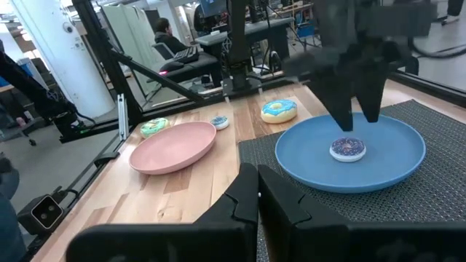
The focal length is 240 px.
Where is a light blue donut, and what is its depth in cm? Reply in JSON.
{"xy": [288, 105], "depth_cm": 52.7}
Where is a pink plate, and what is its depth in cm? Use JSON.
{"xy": [175, 148], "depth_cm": 53.2}
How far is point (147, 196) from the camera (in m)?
0.402
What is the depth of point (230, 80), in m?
0.810
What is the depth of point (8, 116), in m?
3.307
